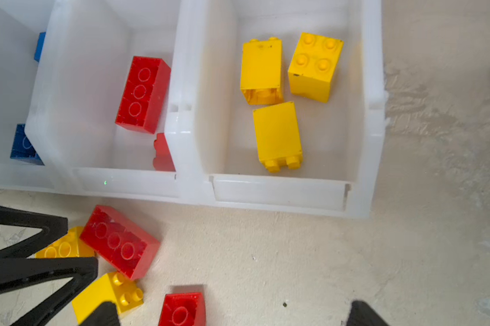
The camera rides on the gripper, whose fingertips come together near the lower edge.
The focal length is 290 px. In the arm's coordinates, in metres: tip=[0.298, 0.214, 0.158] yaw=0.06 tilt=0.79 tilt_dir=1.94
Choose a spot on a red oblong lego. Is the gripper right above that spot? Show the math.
Red oblong lego: pixel (121, 241)
Spot straight below the gripper: (284, 276)
Gap right in the image ≈ -0.135 m
Gap up in the image ≈ 0.025 m
Image right, in the arm's axes = (cos(yaw), sin(yaw)) = (cos(0.06), sin(0.06)) = (0.998, 0.060)
Image up, in the arm's axes = (-sin(yaw), cos(yaw)) = (-0.060, 0.998)
Move = gap right * image right + gap up * image up = -0.135 * (0.998, 0.060) + 0.025 * (-0.060, 0.998) = (-0.136, 0.017) m
Target = tip + move = (0.298, 0.214) + (-0.136, 0.017) = (0.162, 0.231) m
Distance to move = sqrt((-0.136)^2 + 0.017^2) = 0.137 m
Lined up (within 0.02 m)? 0.137 >= 0.02, so no
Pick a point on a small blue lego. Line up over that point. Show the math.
Small blue lego: pixel (23, 152)
Spot straight below the gripper: (284, 276)
Gap right in the image ≈ -0.230 m
Gap up in the image ≈ 0.101 m
Image right, in the arm's axes = (cos(yaw), sin(yaw)) = (cos(0.06), sin(0.06)) = (0.998, 0.060)
Image up, in the arm's axes = (-sin(yaw), cos(yaw)) = (-0.060, 0.998)
Move = gap right * image right + gap up * image up = -0.230 * (0.998, 0.060) + 0.101 * (-0.060, 0.998) = (-0.236, 0.087) m
Target = tip + move = (0.298, 0.214) + (-0.236, 0.087) = (0.062, 0.301) m
Distance to move = sqrt((-0.236)^2 + 0.087^2) = 0.252 m
Already lined up (within 0.02 m)? 0.252 >= 0.02, so no
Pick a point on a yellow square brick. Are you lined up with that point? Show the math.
Yellow square brick: pixel (316, 54)
Spot straight below the gripper: (284, 276)
Gap right in the image ≈ 0.037 m
Gap up in the image ≈ 0.148 m
Image right, in the arm's axes = (cos(yaw), sin(yaw)) = (cos(0.06), sin(0.06)) = (0.998, 0.060)
Image up, in the arm's axes = (-sin(yaw), cos(yaw)) = (-0.060, 0.998)
Move = gap right * image right + gap up * image up = 0.037 * (0.998, 0.060) + 0.148 * (-0.060, 0.998) = (0.028, 0.150) m
Target = tip + move = (0.298, 0.214) + (0.028, 0.150) = (0.326, 0.364) m
Distance to move = sqrt(0.028^2 + 0.150^2) = 0.153 m
Lined up (within 0.02 m)? 0.153 >= 0.02, so no
